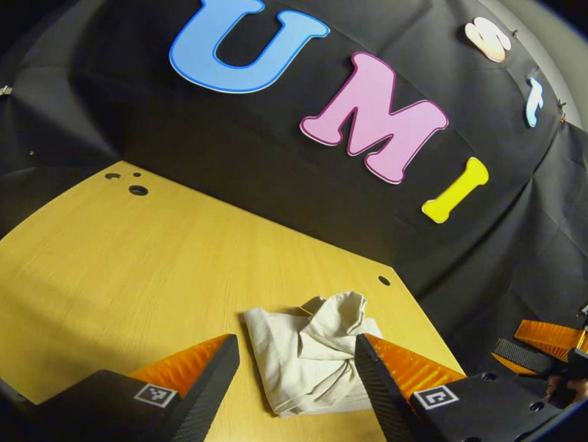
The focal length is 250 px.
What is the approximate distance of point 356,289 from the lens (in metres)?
0.691

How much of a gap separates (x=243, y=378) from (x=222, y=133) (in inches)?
22.49

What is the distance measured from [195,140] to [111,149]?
11.60 inches

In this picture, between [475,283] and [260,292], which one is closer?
[260,292]

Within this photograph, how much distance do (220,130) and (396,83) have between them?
43.2 centimetres

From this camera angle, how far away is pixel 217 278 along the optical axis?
1.478 ft

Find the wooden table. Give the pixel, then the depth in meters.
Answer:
[131,270], 0.346 meters

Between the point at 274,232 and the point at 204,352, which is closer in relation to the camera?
the point at 204,352

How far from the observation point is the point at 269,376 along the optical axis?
10.35 inches

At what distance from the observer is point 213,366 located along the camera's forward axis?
9.0 cm

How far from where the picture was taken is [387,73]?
42.7cm

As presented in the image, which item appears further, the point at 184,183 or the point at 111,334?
the point at 184,183

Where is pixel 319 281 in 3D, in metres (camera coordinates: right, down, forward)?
(0.067, 0.182, 0.631)

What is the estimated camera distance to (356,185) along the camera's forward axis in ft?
2.157

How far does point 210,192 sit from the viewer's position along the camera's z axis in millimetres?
692

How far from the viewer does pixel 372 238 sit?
31.75 inches

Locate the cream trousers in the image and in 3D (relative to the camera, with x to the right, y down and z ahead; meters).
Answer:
(310,350), at (0.024, 0.214, 0.313)

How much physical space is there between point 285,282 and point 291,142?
375mm

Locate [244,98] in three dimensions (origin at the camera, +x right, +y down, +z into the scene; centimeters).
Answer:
(-11.4, -31.4, 48.4)
